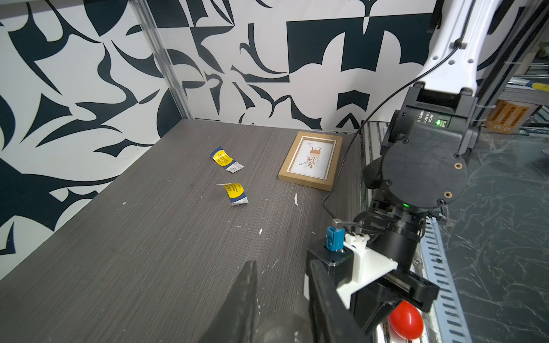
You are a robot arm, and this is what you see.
(1) Which lies at the greater depth: the surface at (215,271) or the surface at (333,251)? Reply in plain English.
Solution: The surface at (215,271) is further away.
(2) Looking at this photo, what's the depth of the surface at (157,178)? Reply in plain English.
Solution: It's 0.575 m away.
(3) Estimate the camera's range to the surface at (149,59). Reply in plain English.
Solution: 0.680 m or so.
(4) The surface at (333,251) and the surface at (447,283): distance? Reply in plain English.
Solution: Roughly 0.311 m.
